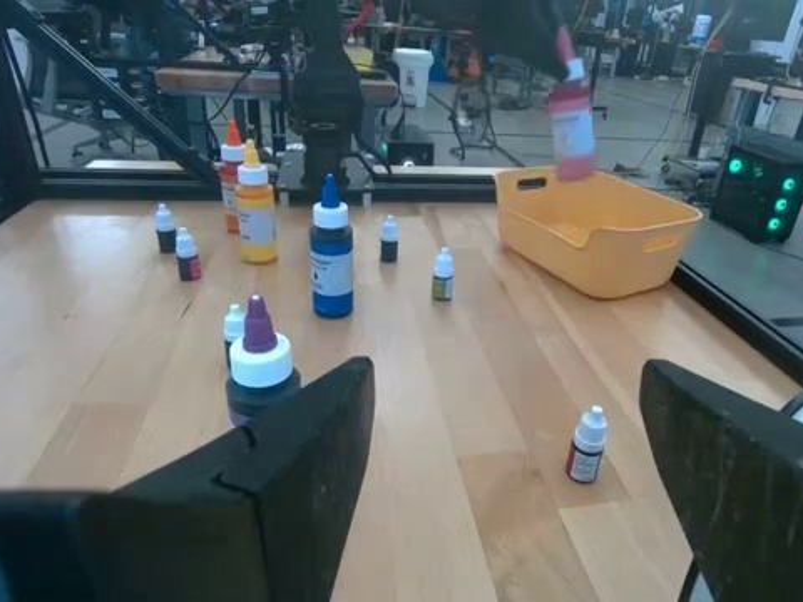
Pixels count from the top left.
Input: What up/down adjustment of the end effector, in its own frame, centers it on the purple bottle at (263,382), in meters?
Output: In the gripper frame, the vertical correction needed to align with the purple bottle at (263,382) is 0.065 meters down.
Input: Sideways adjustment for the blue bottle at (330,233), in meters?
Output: Roughly 0.107 meters left for the blue bottle at (330,233).
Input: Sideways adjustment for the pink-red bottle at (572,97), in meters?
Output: Roughly 0.085 meters right for the pink-red bottle at (572,97).
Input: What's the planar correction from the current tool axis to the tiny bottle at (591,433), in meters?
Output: The in-plane displacement from the gripper axis to the tiny bottle at (591,433) amounts to 0.065 meters right and 0.120 meters down.
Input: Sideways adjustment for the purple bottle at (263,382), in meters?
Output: Roughly 0.096 meters left for the purple bottle at (263,382).
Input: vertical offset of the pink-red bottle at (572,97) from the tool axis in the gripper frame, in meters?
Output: For the arm to point straight at the pink-red bottle at (572,97), its up/down shift in the gripper frame is 0.053 meters up.
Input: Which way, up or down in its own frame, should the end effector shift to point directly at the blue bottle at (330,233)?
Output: For pointing at the blue bottle at (330,233), the required vertical shift in the tool frame is down.
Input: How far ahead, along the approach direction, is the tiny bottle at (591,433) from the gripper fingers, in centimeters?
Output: Approx. 15.9 centimeters.
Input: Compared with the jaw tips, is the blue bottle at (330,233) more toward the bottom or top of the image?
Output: The blue bottle at (330,233) is nearer the top of the image than the jaw tips.
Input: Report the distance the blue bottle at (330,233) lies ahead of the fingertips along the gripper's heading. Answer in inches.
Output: 12.4 inches along the approach axis.
